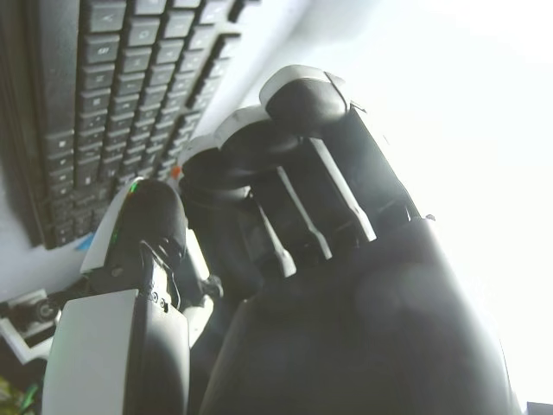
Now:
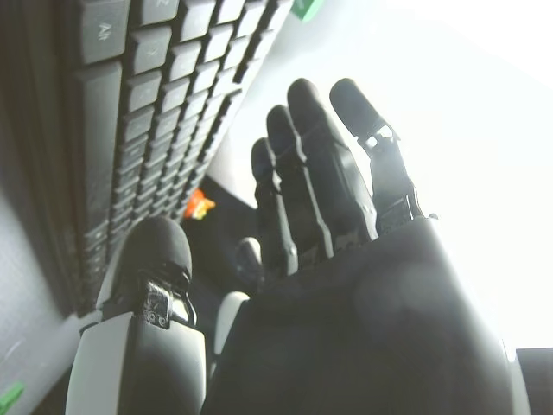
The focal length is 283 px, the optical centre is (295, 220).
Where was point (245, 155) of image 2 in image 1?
hidden
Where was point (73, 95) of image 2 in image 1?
out of view
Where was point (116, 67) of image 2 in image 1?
out of view
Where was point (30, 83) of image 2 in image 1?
out of view
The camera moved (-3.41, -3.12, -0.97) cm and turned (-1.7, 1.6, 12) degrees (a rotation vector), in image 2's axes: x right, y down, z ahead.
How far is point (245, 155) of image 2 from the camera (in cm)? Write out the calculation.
In image 1: hidden, so can't triangulate
Depth ~ 52.1 cm
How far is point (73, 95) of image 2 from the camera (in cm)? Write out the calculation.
In image 1: out of view, so can't triangulate
Depth ~ 8.9 cm
